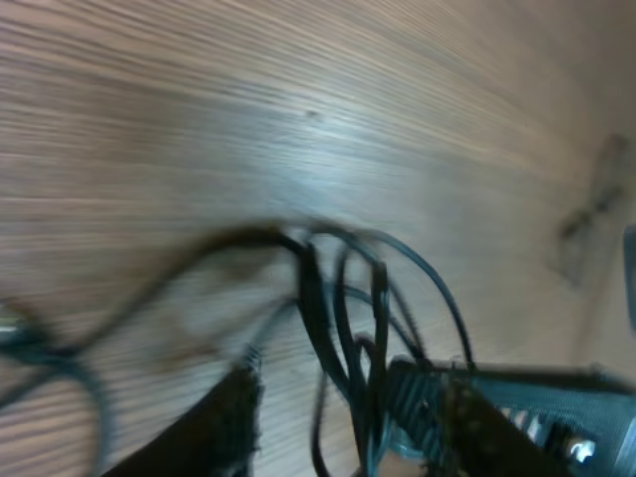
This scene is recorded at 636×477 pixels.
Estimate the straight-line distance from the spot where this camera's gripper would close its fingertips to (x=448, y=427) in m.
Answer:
0.02

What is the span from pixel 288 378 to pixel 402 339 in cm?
11.0

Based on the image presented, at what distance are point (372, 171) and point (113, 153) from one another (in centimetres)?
14.3

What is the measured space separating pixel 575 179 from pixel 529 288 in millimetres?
139

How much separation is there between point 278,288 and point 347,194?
0.07 meters

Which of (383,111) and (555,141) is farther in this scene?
(555,141)

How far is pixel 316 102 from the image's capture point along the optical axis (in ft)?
0.71

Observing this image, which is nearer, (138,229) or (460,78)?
(138,229)

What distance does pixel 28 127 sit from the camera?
0.15m

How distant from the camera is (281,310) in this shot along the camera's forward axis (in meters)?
0.25

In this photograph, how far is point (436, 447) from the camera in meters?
0.14

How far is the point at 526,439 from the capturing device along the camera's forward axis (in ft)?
0.20

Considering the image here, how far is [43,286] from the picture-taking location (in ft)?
0.54

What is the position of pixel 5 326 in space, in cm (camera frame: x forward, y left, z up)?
(16.3, 11.1, -3.2)

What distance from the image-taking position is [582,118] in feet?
1.45

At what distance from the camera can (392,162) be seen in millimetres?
267

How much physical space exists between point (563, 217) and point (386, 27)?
1.239ft

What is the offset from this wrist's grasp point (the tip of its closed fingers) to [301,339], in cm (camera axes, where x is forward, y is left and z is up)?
(16.9, 1.7, -2.8)

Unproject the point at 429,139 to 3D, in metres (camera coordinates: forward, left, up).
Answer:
(0.285, -0.076, 0.067)

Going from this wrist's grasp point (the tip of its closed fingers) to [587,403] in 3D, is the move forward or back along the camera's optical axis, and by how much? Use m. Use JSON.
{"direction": "forward", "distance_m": 0.022}

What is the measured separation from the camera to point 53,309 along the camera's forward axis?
6.72 inches

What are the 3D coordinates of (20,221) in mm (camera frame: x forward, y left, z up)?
(155, 102, 6)

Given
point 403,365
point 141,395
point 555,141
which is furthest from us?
point 555,141

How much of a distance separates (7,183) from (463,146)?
0.27m

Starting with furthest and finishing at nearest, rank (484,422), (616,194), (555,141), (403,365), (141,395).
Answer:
(616,194) → (555,141) → (141,395) → (403,365) → (484,422)

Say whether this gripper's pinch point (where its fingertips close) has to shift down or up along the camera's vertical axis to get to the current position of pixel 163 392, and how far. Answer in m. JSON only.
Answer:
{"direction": "down", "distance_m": 0.040}
